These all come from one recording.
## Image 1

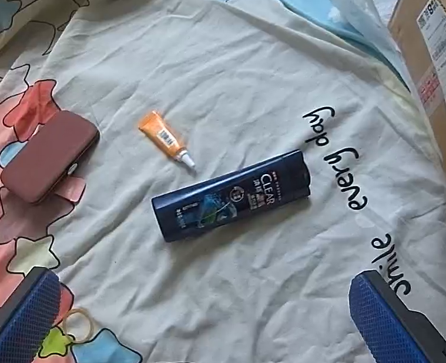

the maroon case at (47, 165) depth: 12.6 in
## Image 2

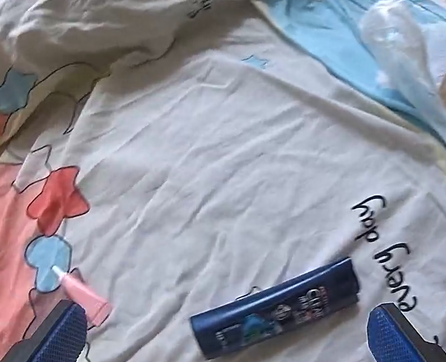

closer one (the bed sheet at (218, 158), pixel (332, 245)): Pixel (332, 245)
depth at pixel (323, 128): 13.6 in
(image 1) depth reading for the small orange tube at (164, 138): 13.6 in
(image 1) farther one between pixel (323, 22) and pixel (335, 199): Pixel (323, 22)
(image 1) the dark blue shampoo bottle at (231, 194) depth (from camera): 11.6 in
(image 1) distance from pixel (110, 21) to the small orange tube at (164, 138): 7.9 in
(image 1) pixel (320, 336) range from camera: 11.1 in
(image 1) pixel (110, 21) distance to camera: 16.5 in
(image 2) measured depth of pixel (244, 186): 12.9 in
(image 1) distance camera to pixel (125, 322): 11.4 in
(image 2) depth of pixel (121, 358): 10.7 in
